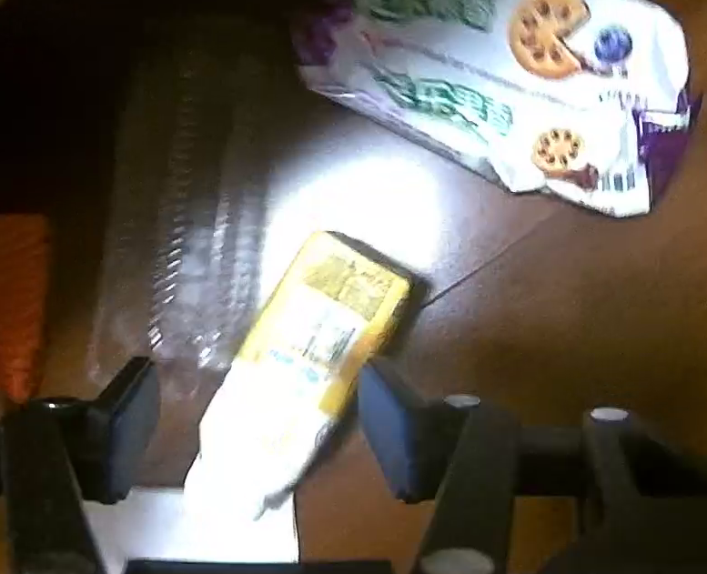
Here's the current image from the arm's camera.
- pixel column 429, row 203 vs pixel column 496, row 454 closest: Pixel column 496, row 454.
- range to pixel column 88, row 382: 33.6 cm.
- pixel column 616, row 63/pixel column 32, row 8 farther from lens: Pixel column 32, row 8.
